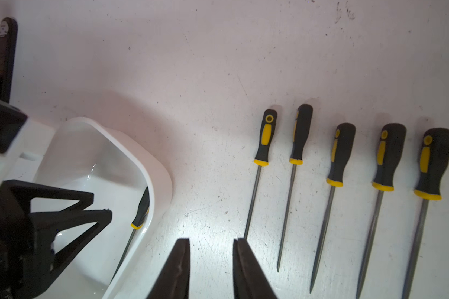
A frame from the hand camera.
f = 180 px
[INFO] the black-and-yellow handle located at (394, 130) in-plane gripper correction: Right by 17.1 cm; up by 2.2 cm
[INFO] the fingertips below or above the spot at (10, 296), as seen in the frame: Above
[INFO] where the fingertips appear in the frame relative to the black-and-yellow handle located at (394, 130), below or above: Below
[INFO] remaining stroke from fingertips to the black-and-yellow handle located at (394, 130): 10.0 cm
